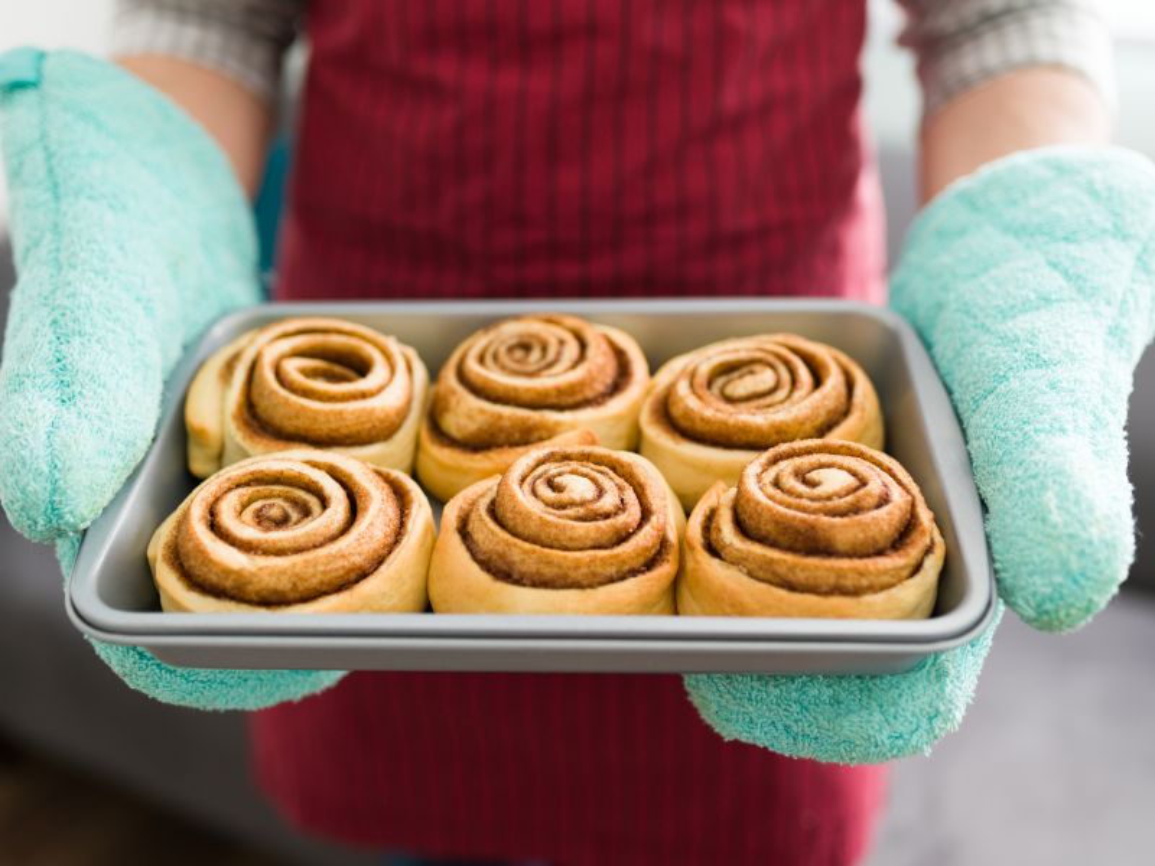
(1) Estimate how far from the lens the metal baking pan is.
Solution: 20.2 inches
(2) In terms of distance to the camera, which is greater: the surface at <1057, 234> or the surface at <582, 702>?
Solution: the surface at <582, 702>
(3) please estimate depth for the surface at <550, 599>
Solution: 21.6 inches
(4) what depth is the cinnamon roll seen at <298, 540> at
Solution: 22.1 inches
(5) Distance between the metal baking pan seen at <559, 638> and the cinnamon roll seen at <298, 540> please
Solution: 3.7 inches
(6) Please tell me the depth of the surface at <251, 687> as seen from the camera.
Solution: 22.7 inches
